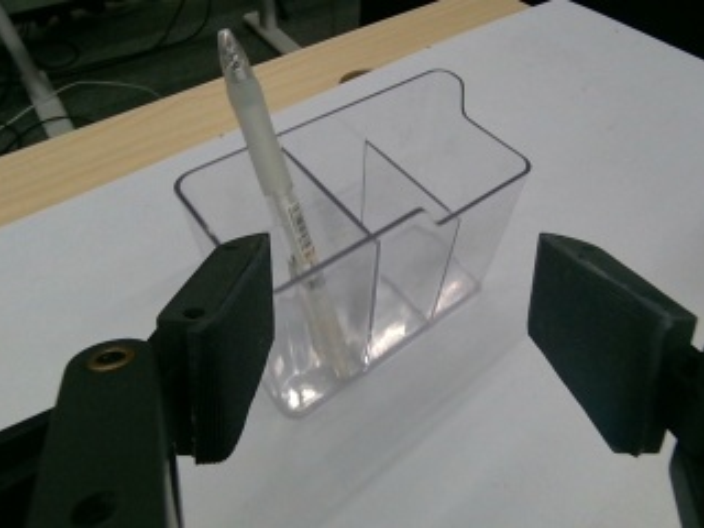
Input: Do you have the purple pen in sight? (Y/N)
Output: N
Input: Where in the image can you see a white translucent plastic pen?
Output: 284,207
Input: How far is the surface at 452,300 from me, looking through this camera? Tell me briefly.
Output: About 24.1cm from the camera.
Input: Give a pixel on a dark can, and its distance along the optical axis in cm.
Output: I can't tell, because I don't see any dark can.
